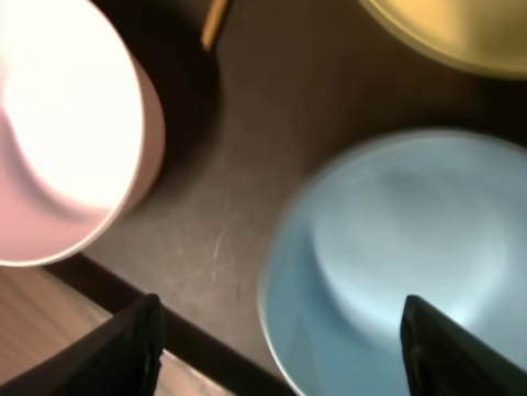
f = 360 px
How far do the fingertips need to slide left or right to match up with the light-blue bowl at <446, 253>?
A. left 72 mm
B. right 72 mm
B. right 72 mm
Estimate how much forward motion is left before the fingertips come level with the light-blue bowl at <446, 253>.
A. 91 mm
B. 36 mm
C. 145 mm
D. 57 mm
D. 57 mm
